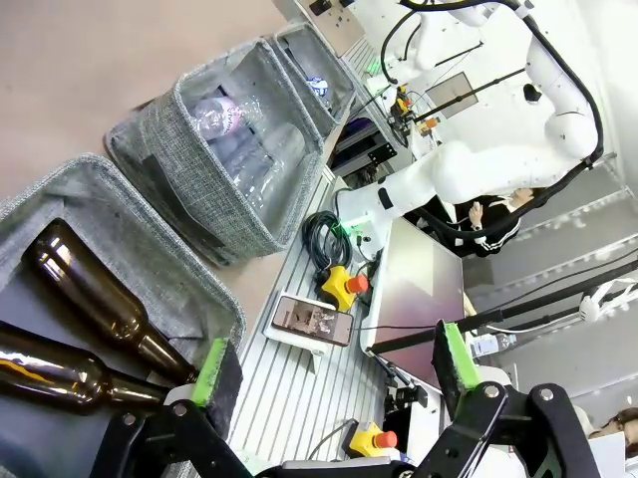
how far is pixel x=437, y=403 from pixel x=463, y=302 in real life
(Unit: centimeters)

42.1 centimeters

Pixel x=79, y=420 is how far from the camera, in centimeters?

23.0 centimeters

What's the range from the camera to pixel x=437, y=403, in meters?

0.859 meters

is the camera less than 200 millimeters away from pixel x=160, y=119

no

